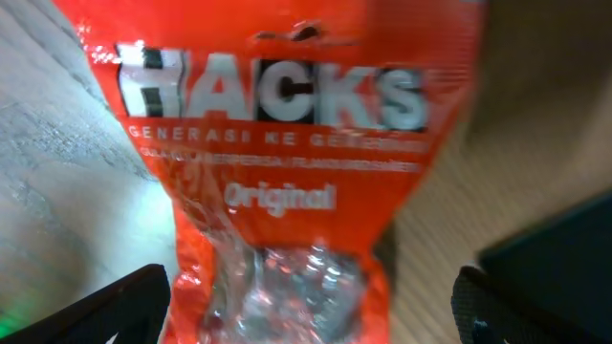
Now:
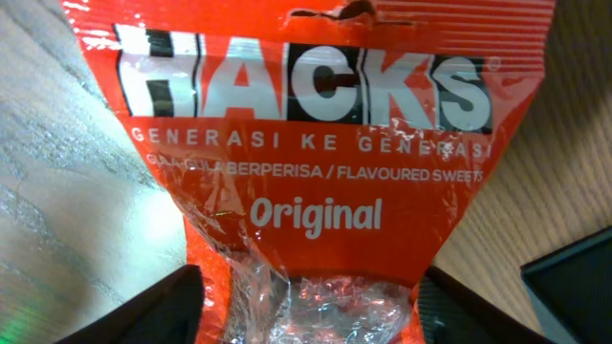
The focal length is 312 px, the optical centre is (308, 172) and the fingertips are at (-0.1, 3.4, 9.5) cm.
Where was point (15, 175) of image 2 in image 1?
[26, 166]
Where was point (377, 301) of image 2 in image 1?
[334, 270]
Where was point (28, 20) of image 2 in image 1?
[42, 36]
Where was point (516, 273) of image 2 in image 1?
[471, 258]
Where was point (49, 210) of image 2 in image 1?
[54, 198]
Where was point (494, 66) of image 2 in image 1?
[429, 77]
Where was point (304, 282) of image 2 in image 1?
[270, 253]
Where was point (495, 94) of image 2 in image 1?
[430, 100]
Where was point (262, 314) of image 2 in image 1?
[239, 287]
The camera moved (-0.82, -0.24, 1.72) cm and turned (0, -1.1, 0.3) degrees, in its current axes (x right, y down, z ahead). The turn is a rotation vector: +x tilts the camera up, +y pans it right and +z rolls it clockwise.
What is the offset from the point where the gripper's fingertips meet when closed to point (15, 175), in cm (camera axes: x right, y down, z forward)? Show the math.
Same point in image 1: (26, 166)
Lens distortion: small
Corrected for the turn = (26, 166) rotated by (0, 1.1, -0.3) degrees = (37, 168)
Parallax in x = 37 - 15 = 22 px
Pixels from centre = 37 - 308 = -271 px
Depth = (focal length * move right - pixels from centre * move ahead) / parallax = (312 * (-0.82) - (-271) * 1.72) / 22 = (-255.84 - (-466.12)) / 22 = 210.28 / 22 = 9.6 cm
Right of the camera = (x - centre x) * depth / focal length = (15 - 308) * 9.6 / 312 = -9.0 cm
Down from the camera = (y - centre y) * depth / focal length = (175 - 172) * 9.6 / 312 = 0.1 cm
From the fingertips = (right, down, depth) - fingertips = (-9.0, 0.1, 9.6) - (-0.1, 3.4, 9.5) = (-8.9, -3.3, 0.1) cm
Between the fingers? no
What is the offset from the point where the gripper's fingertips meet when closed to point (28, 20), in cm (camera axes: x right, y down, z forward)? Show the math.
Same point in image 1: (42, 36)
Lens distortion: small
Corrected for the turn = (42, 36) rotated by (0, 1.1, -0.3) degrees = (51, 40)
Parallax in x = 51 - 28 = 23 px
Pixels from centre = 51 - 308 = -257 px
Depth = (focal length * move right - pixels from centre * move ahead) / parallax = (312 * (-0.82) - (-257) * 1.72) / 23 = (-255.84 - (-442.04)) / 23 = 186.2 / 23 = 8.1 cm
Right of the camera: about -7.4 cm
Down from the camera: about -4.0 cm
From the fingertips = (right, down, depth) - fingertips = (-7.4, -4.0, 8.1) - (-0.1, 3.4, 9.5) = (-7.3, -7.4, -1.4) cm
Between the fingers? no
